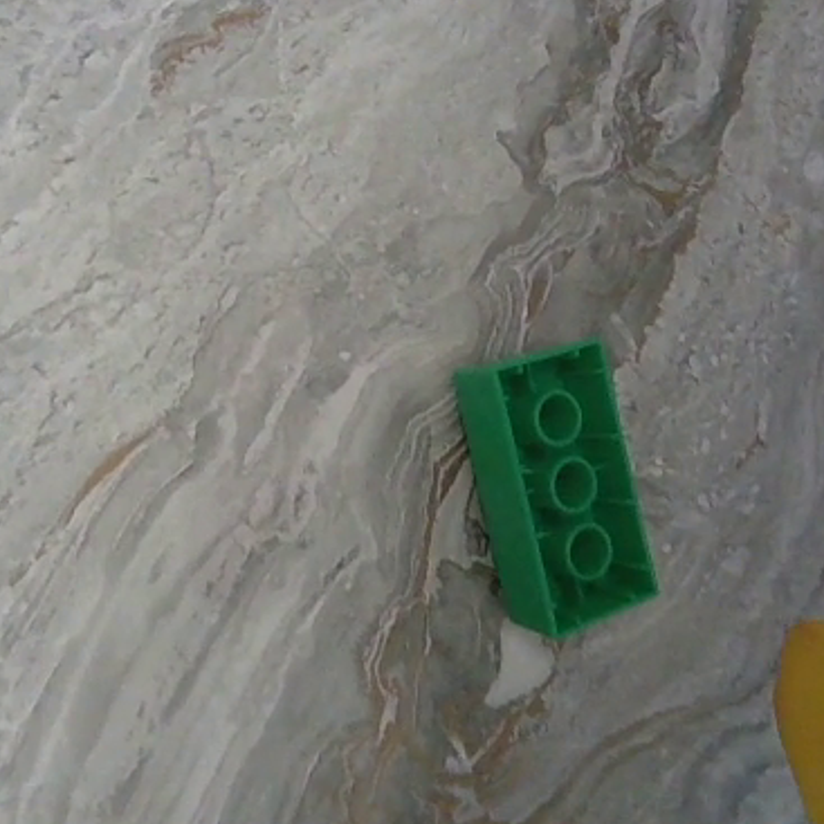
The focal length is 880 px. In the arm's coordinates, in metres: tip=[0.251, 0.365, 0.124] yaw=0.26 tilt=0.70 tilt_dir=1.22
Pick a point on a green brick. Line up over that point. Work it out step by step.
Green brick: at (555, 490)
Where the gripper would land: (164, 558)
Gap right in the image ≈ 0.090 m
Gap up in the image ≈ 0.011 m
Image right, in the arm's axes = (cos(yaw), sin(yaw)) = (cos(0.26), sin(0.26)) = (0.966, 0.257)
Image up, in the arm's axes = (-sin(yaw), cos(yaw)) = (-0.257, 0.966)
Move = gap right × image right + gap up × image up = 0.090 × (0.966, 0.257) + 0.011 × (-0.257, 0.966) = (0.084, 0.034) m
Target = tip + move = (0.251, 0.365) + (0.084, 0.034) = (0.335, 0.399) m
Length of the move = √(0.084² + 0.034²) = 0.091 m
Lined up before moving (within 0.02 m)? 0.091 ≥ 0.02, so no
